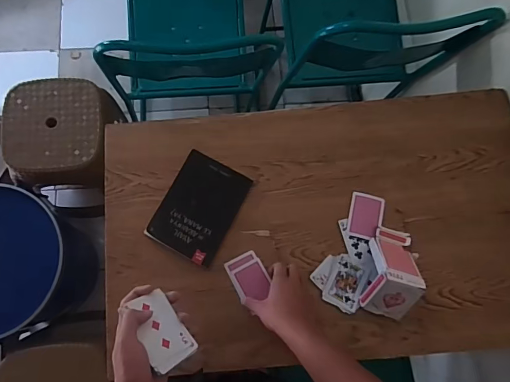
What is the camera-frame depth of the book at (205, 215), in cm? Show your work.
Edges: (225, 165), (174, 252)
Real size across the line of sight ~ 19.1 cm
Apparent size = sqrt((225 - 174)**2 + (252 - 165)**2) = 101 px
Focal length ~ 400 px
Depth = focal length * real size / apparent size = 400 * 19.1 / 101 = 75.6 cm
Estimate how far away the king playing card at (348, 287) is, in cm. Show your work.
Edges: (357, 264), (337, 308)
Real size across the line of sight ~ 8.8 cm
Apparent size = sqrt((357 - 337)**2 + (308 - 264)**2) = 48 px
Depth = focal length * real size / apparent size = 400 * 8.8 / 48 = 73.3 cm
